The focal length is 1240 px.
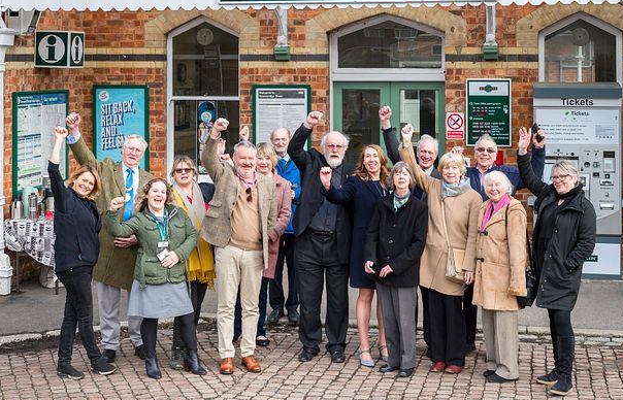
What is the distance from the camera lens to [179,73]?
1543 centimetres

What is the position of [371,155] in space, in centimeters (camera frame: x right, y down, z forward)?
(49, -36, 1010)

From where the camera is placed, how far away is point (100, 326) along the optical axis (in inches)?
416

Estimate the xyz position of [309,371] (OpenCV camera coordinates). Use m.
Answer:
(-0.01, 1.39, 10.07)

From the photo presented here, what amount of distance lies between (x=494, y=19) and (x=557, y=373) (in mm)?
6037

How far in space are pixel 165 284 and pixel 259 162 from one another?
136cm

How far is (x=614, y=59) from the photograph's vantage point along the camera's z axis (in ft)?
47.6

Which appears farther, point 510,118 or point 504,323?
point 510,118

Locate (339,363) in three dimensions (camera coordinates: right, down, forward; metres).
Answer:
(0.24, 1.36, 10.36)

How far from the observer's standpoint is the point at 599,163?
13635 mm

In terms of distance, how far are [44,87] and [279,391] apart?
246 inches

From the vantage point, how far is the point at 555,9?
14.4 m

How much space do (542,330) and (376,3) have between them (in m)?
3.41

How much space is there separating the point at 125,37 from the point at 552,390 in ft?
26.1

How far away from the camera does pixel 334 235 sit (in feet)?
34.1

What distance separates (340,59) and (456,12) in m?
1.53

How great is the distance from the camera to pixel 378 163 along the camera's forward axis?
10.1 meters

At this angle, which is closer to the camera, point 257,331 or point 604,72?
point 257,331

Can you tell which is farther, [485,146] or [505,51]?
[505,51]

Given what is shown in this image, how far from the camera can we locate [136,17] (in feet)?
49.9

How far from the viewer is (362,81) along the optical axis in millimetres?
15103
